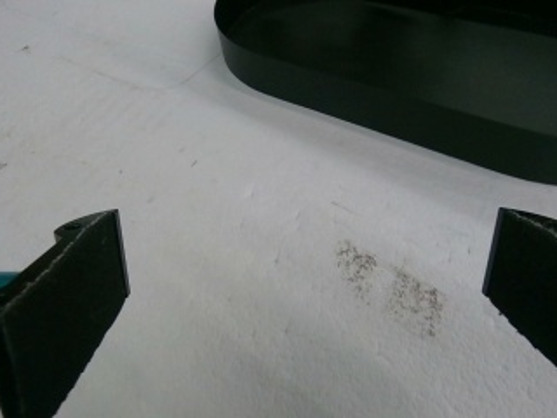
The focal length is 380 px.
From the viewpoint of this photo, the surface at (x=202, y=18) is 31.7 centimeters away.
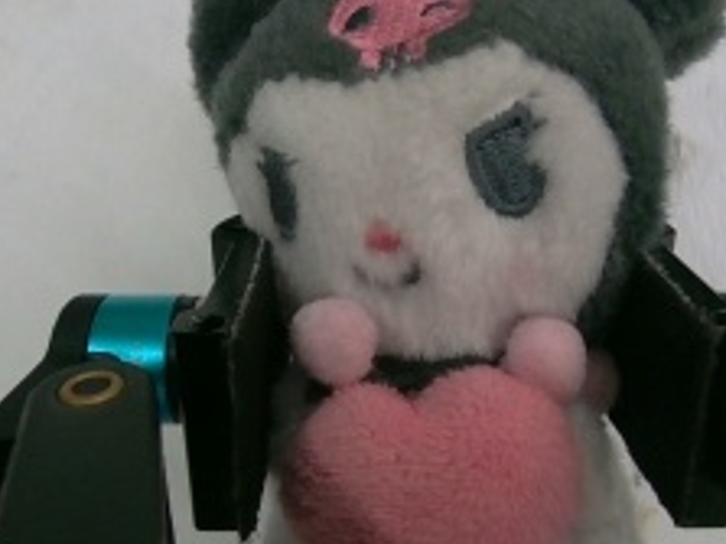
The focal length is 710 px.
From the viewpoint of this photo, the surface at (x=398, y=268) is 7.2 centimeters away.
